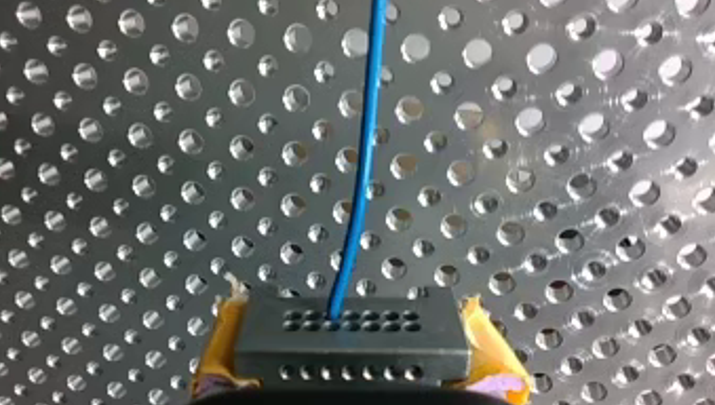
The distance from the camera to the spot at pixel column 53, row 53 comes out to 23.4 cm.
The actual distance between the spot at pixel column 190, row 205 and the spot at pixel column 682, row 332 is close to 18.8 cm.
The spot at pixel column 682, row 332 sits 23.1 cm from the camera.
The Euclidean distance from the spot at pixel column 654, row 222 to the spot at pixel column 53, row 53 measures 22.1 cm.
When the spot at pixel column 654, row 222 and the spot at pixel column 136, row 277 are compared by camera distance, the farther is the spot at pixel column 136, row 277.
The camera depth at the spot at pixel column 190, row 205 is 24.6 cm.
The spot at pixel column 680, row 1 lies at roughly 19.5 cm from the camera.
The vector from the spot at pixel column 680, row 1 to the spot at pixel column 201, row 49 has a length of 15.3 cm.
